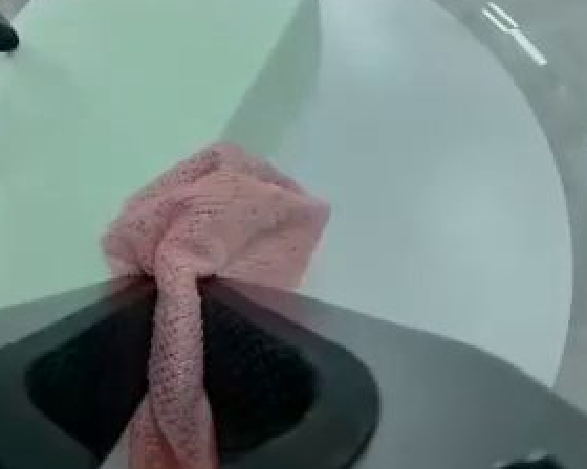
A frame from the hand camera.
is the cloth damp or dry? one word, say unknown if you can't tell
Unknown

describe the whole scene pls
A pink textured cloth is bunched up at the dark gripper fingers, with part of it hanging down between them. Behind it is a pale surface with a curved edge, light green on the left and whitish grey on the right. A grey area with a bright white reflection or mark shows at the top right.

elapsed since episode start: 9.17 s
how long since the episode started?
It's been 9.17 s since the episode started.

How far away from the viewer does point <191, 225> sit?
103 mm

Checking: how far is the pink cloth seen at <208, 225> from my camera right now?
105 mm

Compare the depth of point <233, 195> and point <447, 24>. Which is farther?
point <447, 24>

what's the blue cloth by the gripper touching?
The cloth by the gripper is pink, not blue, and it's touching the dark gripper fingers.

